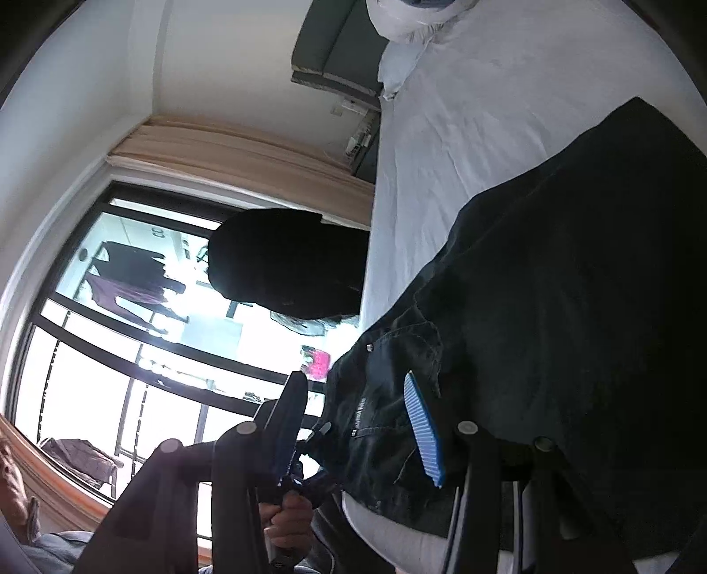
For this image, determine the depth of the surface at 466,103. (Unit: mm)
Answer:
The depth is 342 mm.
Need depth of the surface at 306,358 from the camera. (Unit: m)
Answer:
That's 2.564 m.
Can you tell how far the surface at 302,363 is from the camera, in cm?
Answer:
253.8 cm from the camera.
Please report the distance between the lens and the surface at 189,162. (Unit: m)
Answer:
Roughly 1.436 m.
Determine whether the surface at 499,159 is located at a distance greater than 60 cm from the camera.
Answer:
Nope
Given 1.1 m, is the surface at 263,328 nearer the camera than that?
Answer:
Nope
